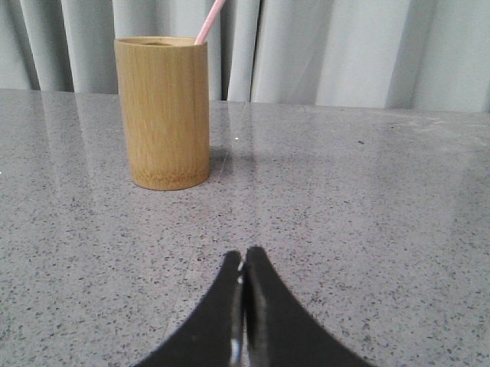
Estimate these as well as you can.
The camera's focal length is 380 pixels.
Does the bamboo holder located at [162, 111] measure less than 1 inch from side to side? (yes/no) no
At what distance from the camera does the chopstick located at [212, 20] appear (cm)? 31.9 centimetres
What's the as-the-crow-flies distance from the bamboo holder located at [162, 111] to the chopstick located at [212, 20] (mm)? 88 millimetres
